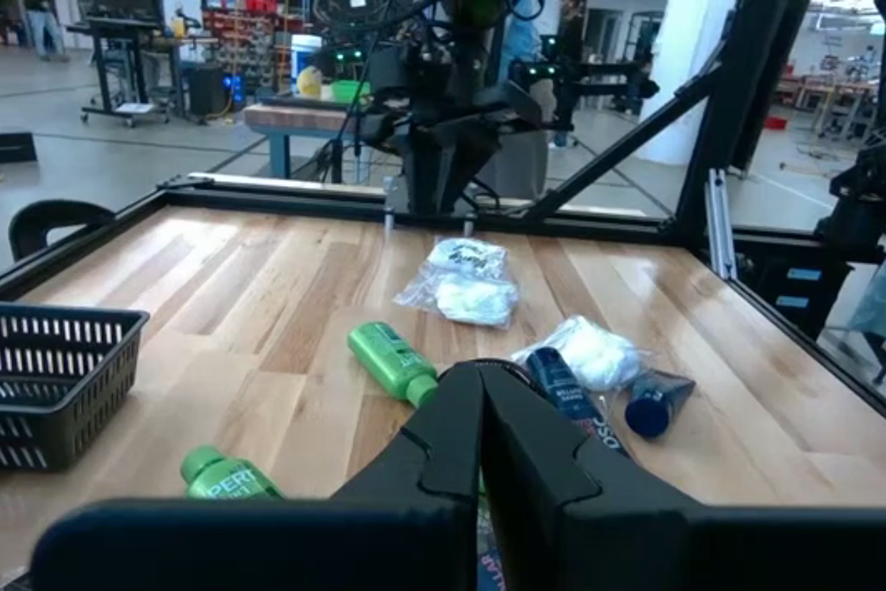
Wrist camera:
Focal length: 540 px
Which way — right or left — should the gripper move to back off from the black basket at (20, 365)? right
Along the camera's axes, how far is it from the black basket at (20, 365) to the green bottle at (402, 372) in each of left/right, up/down and forward/back? Use cm. Count right and down and forward as positive. 26.4, 0.5, 1.0
